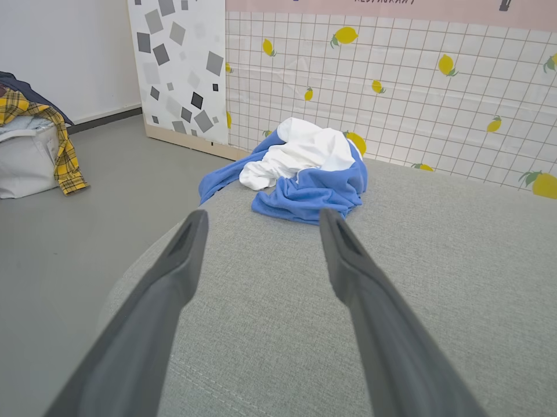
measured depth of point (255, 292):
0.29 meters
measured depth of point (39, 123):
0.92 meters
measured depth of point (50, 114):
0.94 meters
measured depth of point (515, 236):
0.37 meters
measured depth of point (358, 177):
0.37 meters
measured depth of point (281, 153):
0.44 meters
